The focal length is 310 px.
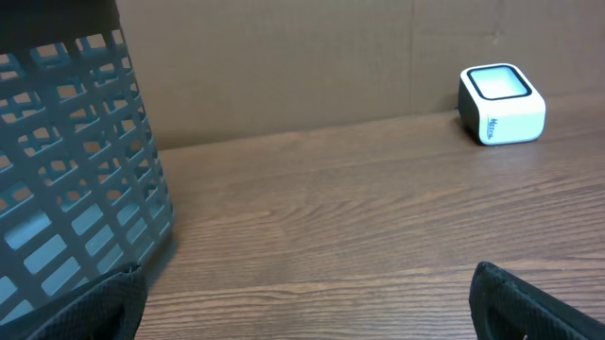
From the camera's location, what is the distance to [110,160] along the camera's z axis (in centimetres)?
26.7

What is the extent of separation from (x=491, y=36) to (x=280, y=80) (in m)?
0.39

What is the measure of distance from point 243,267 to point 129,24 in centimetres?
50.0

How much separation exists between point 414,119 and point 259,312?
457 millimetres

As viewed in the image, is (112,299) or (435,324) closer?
(112,299)

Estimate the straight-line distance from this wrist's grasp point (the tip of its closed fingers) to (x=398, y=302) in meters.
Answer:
0.21

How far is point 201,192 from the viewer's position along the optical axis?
1.594ft

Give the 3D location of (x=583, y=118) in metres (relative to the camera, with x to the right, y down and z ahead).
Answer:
(0.450, -0.086, 0.490)

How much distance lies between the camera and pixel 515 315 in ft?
0.22

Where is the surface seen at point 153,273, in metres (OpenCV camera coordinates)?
(-0.167, 0.112, 0.334)

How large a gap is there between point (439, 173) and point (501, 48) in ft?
1.00

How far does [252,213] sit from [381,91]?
0.35 meters

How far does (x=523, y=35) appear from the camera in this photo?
1.755 ft

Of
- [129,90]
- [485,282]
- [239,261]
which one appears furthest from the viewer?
[239,261]

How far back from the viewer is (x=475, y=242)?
1.029ft

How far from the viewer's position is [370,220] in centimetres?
36.7

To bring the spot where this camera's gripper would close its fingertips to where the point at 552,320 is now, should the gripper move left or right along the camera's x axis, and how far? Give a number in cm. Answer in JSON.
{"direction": "right", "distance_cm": 5.1}

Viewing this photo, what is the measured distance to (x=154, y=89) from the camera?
61.0 centimetres

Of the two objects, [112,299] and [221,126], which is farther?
[221,126]

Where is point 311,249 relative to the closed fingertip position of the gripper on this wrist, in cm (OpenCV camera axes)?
(0.8, 5.3, 24.6)

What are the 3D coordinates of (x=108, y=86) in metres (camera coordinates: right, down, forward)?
(-0.167, -0.072, 0.257)

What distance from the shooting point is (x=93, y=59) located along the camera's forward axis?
0.24 meters

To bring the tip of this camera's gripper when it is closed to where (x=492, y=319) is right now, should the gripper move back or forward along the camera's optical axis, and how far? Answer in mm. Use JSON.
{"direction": "back", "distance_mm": 19}

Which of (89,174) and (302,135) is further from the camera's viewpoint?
(302,135)

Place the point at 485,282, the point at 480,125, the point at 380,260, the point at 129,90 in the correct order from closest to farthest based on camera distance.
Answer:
the point at 485,282
the point at 129,90
the point at 380,260
the point at 480,125

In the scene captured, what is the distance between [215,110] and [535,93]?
1.810 ft

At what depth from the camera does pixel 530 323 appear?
64mm
